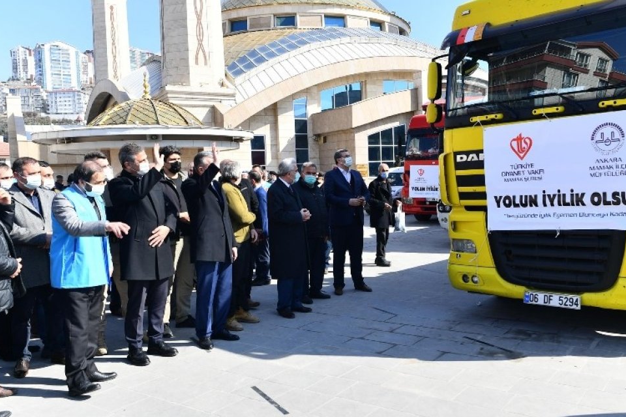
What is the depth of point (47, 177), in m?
6.996
